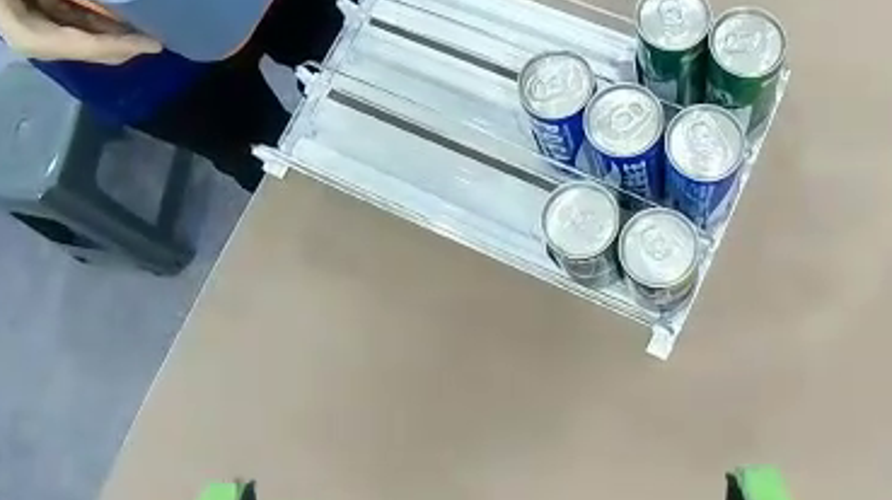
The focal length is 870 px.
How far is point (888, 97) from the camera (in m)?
0.662
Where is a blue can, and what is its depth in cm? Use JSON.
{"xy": [622, 126], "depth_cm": 55.0}
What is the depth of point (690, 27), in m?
0.559
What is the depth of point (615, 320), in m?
0.661
